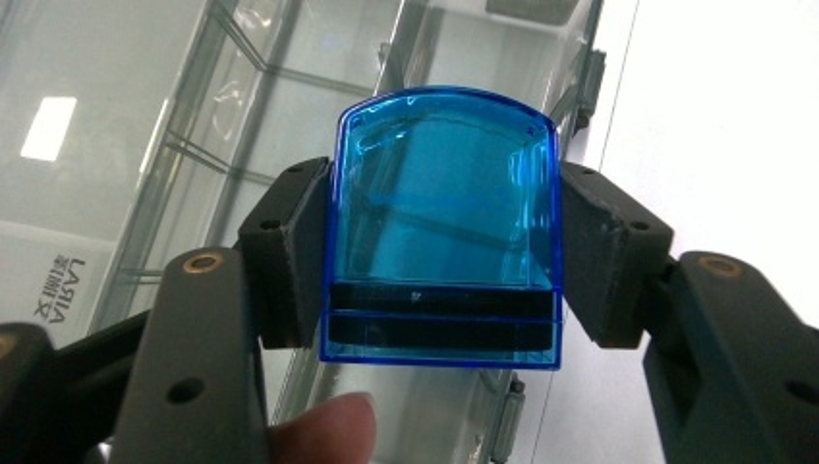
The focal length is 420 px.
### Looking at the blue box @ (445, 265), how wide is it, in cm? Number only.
5.0

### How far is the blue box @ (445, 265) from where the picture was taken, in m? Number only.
0.089

